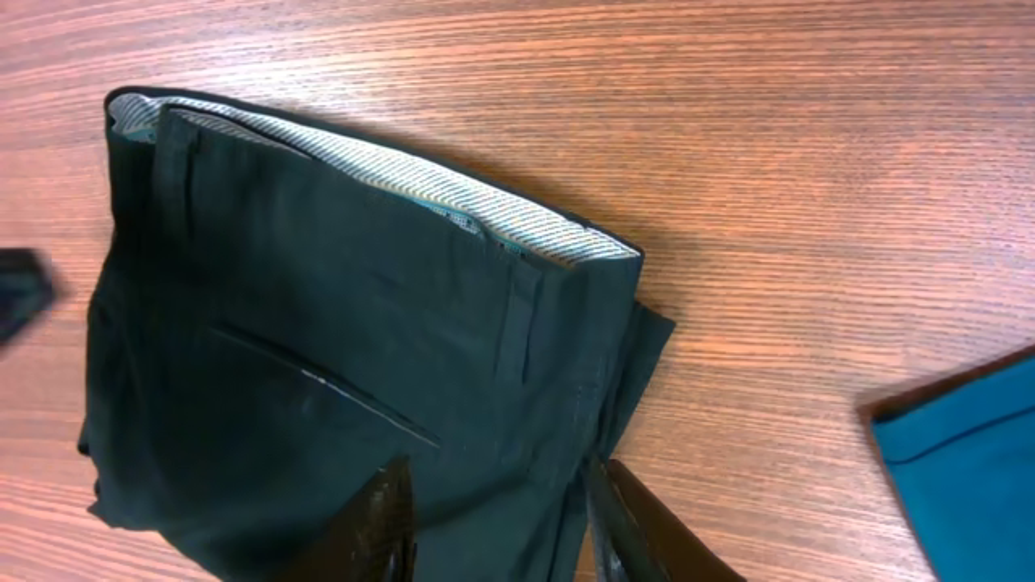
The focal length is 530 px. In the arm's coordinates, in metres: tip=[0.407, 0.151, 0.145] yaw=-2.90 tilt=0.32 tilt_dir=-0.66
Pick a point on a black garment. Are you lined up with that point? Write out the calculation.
Black garment: at (358, 312)
Spot straight below the gripper: (578, 311)
Gap right in the picture ≈ -0.113 m
Gap up in the picture ≈ -0.009 m
Picture right, in the arm's axes = (cos(yaw), sin(yaw)) = (cos(-2.90), sin(-2.90)) = (-0.971, -0.239)
Picture up, in the arm's axes = (-sin(yaw), cos(yaw)) = (0.239, -0.971)
Move = gap right × picture right + gap up × picture up = -0.113 × (-0.971, -0.239) + (-0.009) × (0.239, -0.971) = (0.108, 0.036) m
Target = tip + move = (0.407, 0.151) + (0.108, 0.036) = (0.515, 0.187) m
Distance to move = √(0.108² + 0.036²) = 0.114 m
Lined up (within 0.02 m)? 0.114 ≥ 0.02, so no
